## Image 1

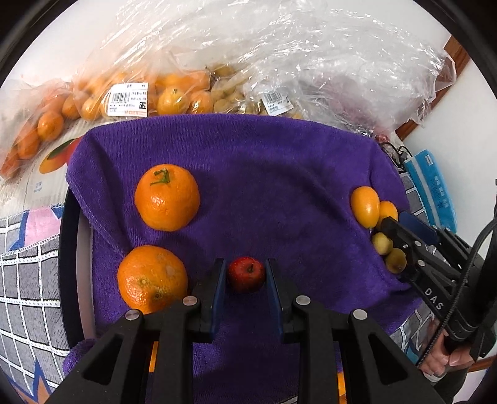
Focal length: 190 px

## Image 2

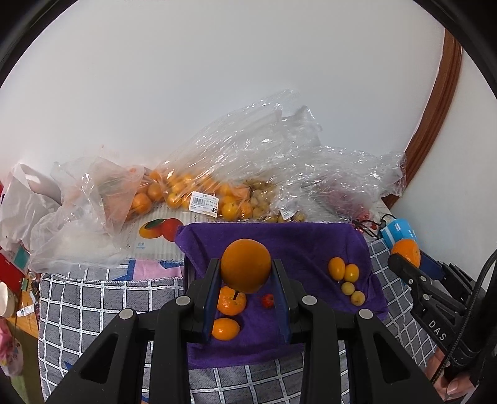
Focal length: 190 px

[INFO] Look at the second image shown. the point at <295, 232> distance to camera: 333 mm.
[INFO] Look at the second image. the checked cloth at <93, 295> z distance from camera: 205 mm.
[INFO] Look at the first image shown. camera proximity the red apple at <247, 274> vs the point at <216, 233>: The red apple at <247, 274>.
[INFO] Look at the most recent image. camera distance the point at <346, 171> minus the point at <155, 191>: -57 mm.
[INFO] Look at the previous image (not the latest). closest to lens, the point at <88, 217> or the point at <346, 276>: The point at <88, 217>.
